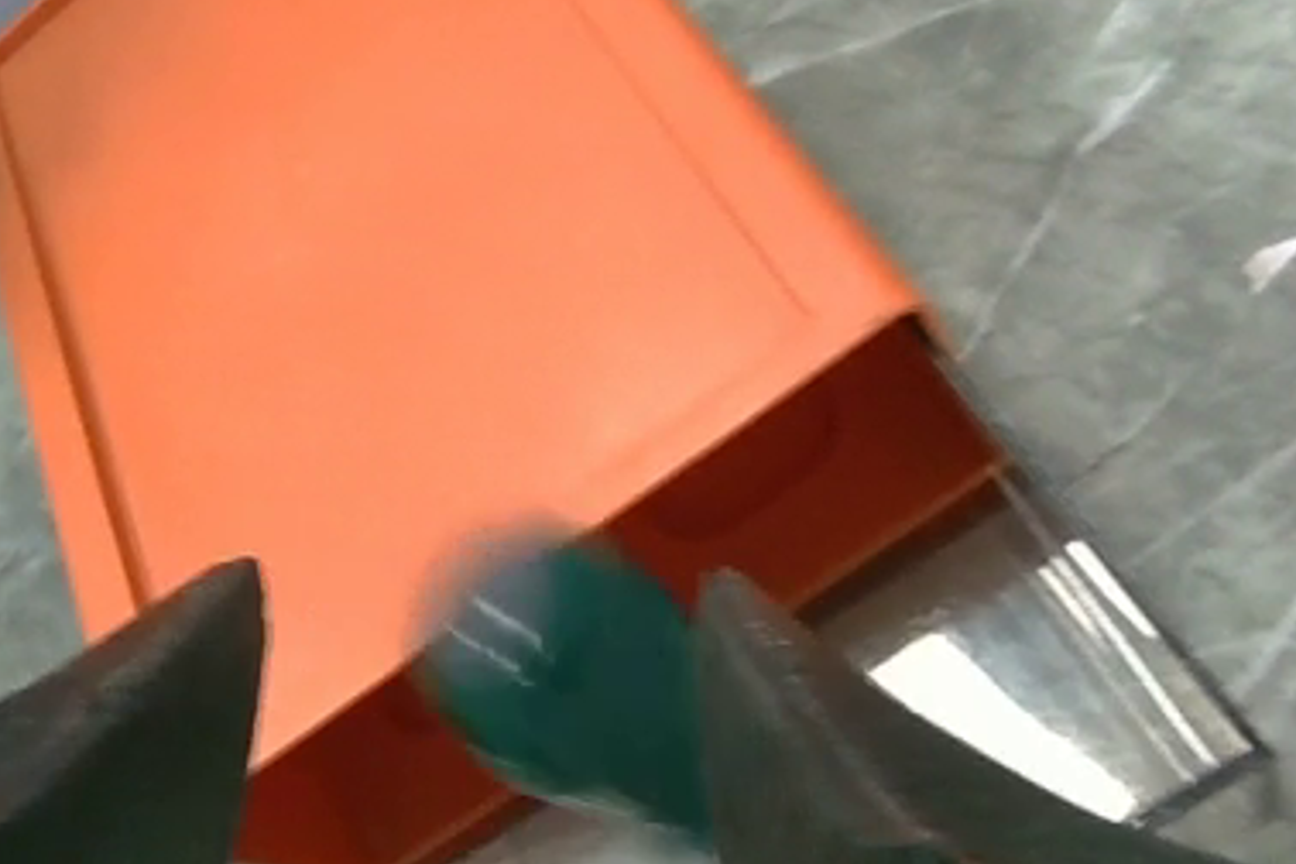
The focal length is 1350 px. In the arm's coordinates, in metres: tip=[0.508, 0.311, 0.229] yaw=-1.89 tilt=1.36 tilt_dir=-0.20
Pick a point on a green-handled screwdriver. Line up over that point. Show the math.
Green-handled screwdriver: pixel (574, 673)
Going straight down, the gripper lands at: (933, 861)
Offset right in the image ≈ -0.023 m
Offset up in the image ≈ 0.013 m
Image right, in the arm's axes = (cos(yaw), sin(yaw)) = (cos(-1.89), sin(-1.89)) = (-0.314, -0.949)
Image up, in the arm's axes = (-sin(yaw), cos(yaw)) = (0.949, -0.314)
Move = offset right × image right + offset up × image up = -0.023 × (-0.314, -0.949) + 0.013 × (0.949, -0.314) = (0.020, 0.018) m
New position = tip + move = (0.508, 0.311) + (0.020, 0.018) = (0.528, 0.329) m
Length of the move = √(0.020² + 0.018²) = 0.027 m
Lined up to begin with (within 0.02 m)? 0.027 ≥ 0.02, so no
